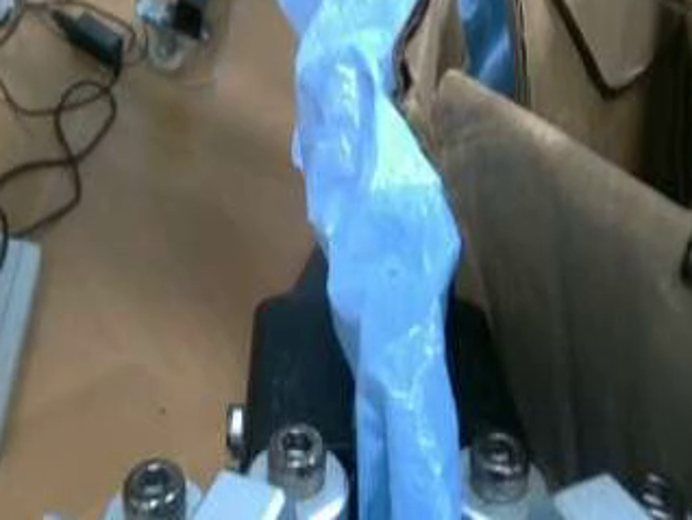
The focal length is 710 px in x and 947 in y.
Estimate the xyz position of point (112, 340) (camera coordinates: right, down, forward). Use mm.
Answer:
(-337, 88, 991)

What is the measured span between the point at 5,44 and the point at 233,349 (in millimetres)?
594

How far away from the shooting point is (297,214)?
1.285 m

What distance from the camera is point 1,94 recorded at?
3.758 feet

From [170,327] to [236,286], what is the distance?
0.440 feet

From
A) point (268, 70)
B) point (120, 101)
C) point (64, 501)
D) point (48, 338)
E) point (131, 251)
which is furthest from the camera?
point (268, 70)

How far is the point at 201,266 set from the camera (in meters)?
1.133

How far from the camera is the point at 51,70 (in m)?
1.222

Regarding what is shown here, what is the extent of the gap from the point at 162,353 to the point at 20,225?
0.860 feet

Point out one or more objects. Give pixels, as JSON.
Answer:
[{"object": "blue bag", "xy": [381, 301]}]

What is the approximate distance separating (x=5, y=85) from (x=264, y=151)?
46.4 cm

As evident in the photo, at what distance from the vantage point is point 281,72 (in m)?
1.492

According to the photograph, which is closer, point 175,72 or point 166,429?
point 166,429

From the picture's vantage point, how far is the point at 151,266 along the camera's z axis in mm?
1091

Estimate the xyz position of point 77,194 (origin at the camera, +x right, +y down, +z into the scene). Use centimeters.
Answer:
(-43.0, -7.8, 110.2)

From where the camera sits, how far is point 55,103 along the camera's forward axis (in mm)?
1183

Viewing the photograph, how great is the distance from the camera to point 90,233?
1071 mm

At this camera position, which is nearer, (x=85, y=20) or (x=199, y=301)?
(x=199, y=301)
